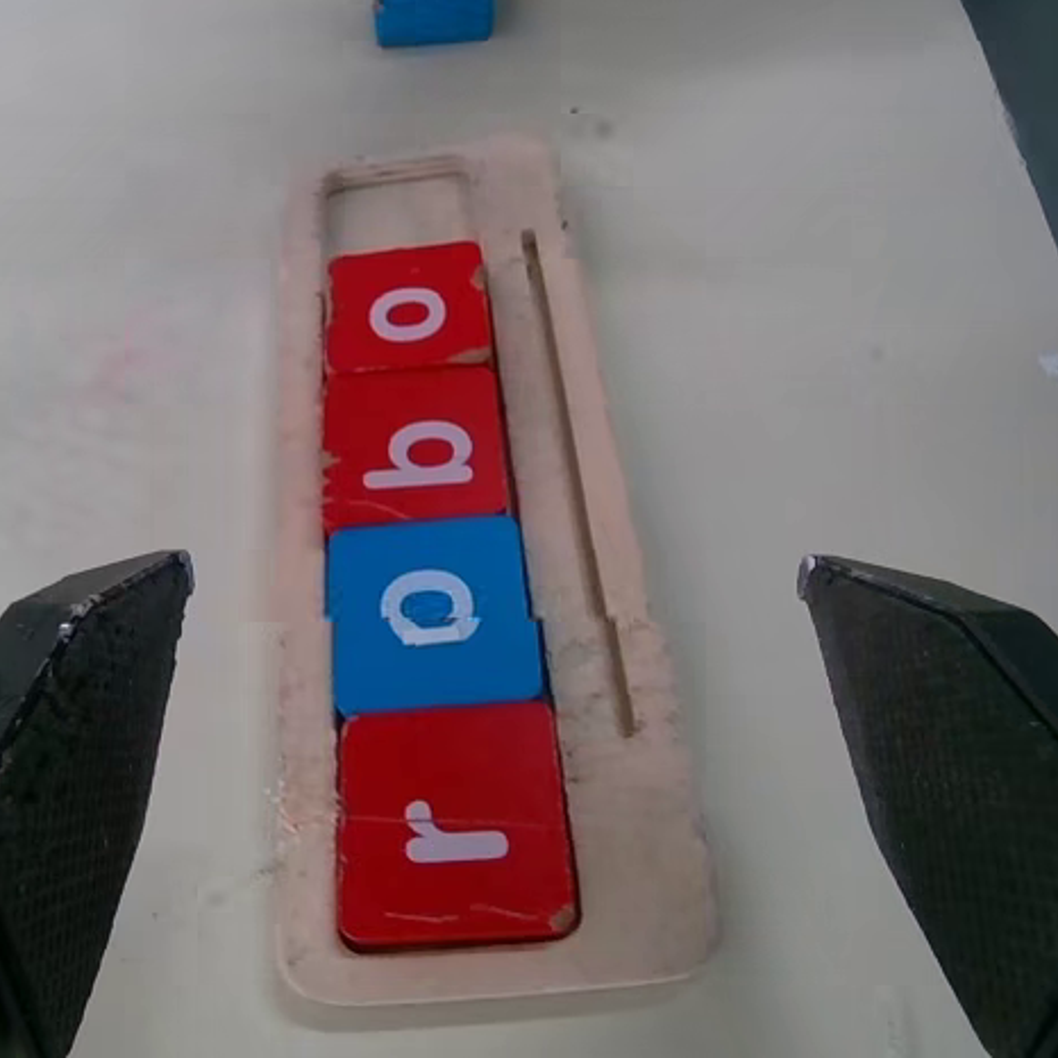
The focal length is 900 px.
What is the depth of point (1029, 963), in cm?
6.6
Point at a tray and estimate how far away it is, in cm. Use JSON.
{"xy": [670, 877], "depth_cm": 12.2}
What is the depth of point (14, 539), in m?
0.165
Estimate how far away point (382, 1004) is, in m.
0.121
